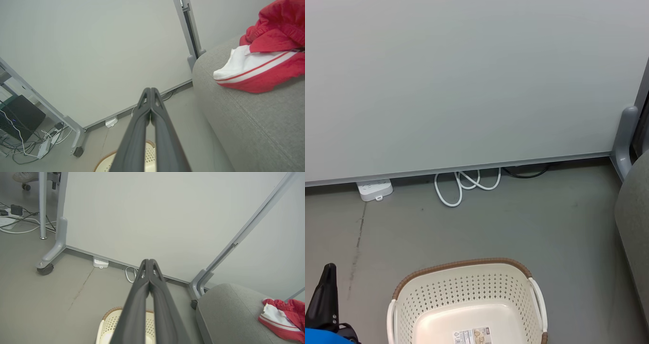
What is the direct line distance between the seat near column 250, row 114 and point column 175, row 41, in inches? -> approx 21.3 inches
From this vantage point, how far off is the seat near column 250, row 114, in inches? -> The seat near column 250, row 114 sits about 8.0 inches away.
Which is nearer to the camera, would you say: point column 210, row 99 or point column 186, row 39? -> Point column 210, row 99 is closest.
Estimate depth: point column 65, row 83. I need it in inches. -> Around 27.7 inches.
Who's farther from the camera here, point column 263, row 39 or point column 175, row 41? -> Point column 175, row 41 is the more distant one.
Is point column 39, row 161 more remote from the camera than point column 168, row 47? -> Yes
